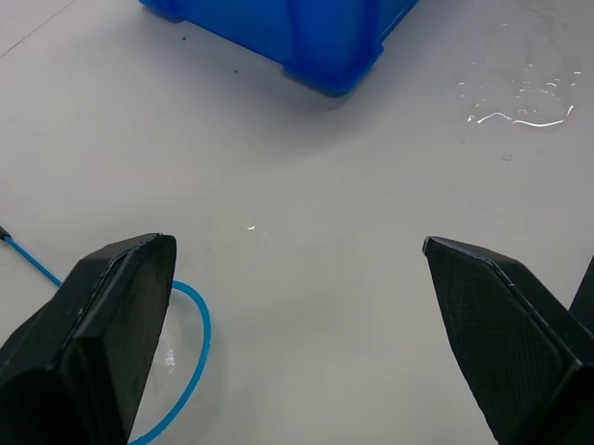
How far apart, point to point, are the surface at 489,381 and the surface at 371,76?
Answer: 8.0 inches
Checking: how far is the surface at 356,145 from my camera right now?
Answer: 8.3 inches
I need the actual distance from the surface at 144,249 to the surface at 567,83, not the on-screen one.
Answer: 9.4 inches
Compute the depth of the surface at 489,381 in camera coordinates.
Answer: 2.8 inches
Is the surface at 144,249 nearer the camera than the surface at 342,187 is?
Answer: yes
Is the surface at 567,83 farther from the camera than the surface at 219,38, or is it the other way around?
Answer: the surface at 219,38
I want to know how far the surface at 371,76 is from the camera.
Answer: 9.3 inches
